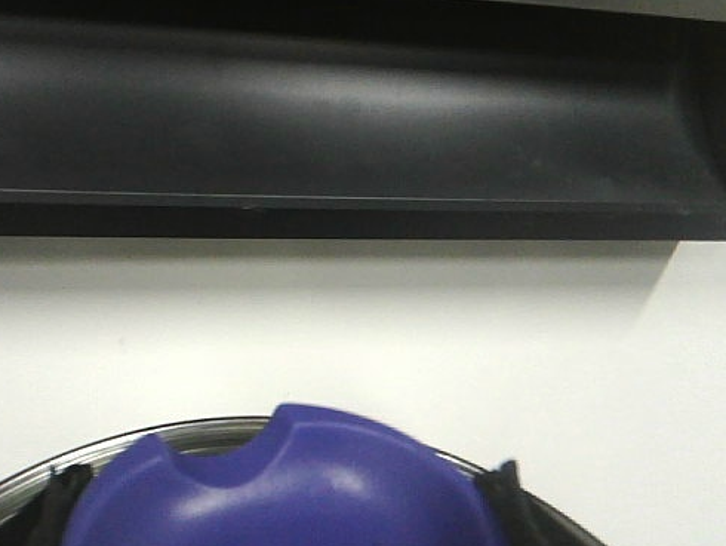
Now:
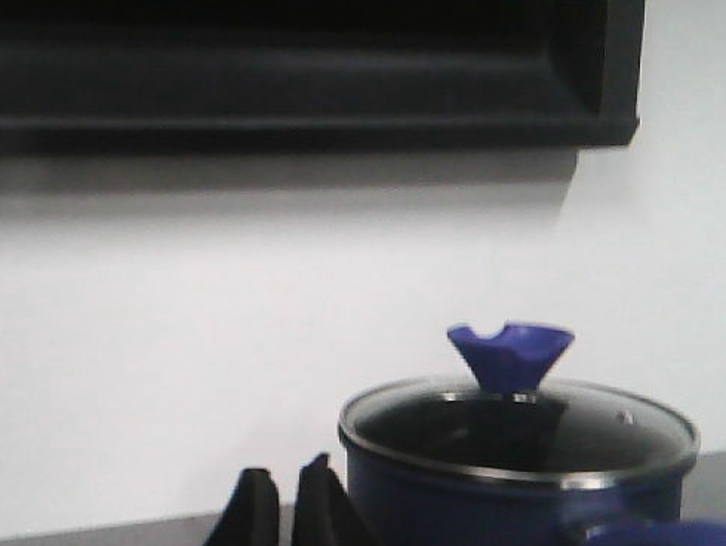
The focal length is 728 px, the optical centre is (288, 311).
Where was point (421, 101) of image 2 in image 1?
[500, 163]
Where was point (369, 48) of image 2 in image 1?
[436, 76]
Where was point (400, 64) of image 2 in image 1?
[476, 103]
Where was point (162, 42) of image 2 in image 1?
[139, 53]
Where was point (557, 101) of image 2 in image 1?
[682, 170]
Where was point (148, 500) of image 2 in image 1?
out of view
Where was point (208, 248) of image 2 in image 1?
[187, 330]
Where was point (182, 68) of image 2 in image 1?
[167, 98]
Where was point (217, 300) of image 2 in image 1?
[194, 395]
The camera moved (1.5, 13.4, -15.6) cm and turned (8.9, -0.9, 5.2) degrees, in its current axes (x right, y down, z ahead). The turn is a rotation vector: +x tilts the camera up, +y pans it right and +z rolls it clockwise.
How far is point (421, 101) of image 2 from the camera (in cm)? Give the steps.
In image 1: (500, 163)
Lens distortion: small
Without the rotation = (500, 163) rotated by (-8.9, 0.9, -5.2) degrees = (499, 259)
Disparity in y = 259 - 101 = 158 px
Pixels from centre = 259 - 311 = -52 px
Depth = (focal length · move down - pixels from centre · move ahead) / disparity = (728 · 13.4 - (-52) · (-15.6)) / 158 = (9755.2 - 811.2) / 158 = 8944 / 158 = 56.6 cm
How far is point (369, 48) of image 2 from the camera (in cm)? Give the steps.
In image 1: (436, 76)
Lens distortion: small
Without the rotation = (436, 76) rotated by (-8.9, 0.9, -5.2) degrees = (426, 183)
Disparity in y = 183 - 48 = 135 px
Pixels from centre = 183 - 311 = -128 px
Depth = (focal length · move down - pixels from centre · move ahead) / disparity = (728 · 13.4 - (-128) · (-15.6)) / 135 = (9755.2 - 1996.8) / 135 = 7758.4 / 135 = 57.5 cm
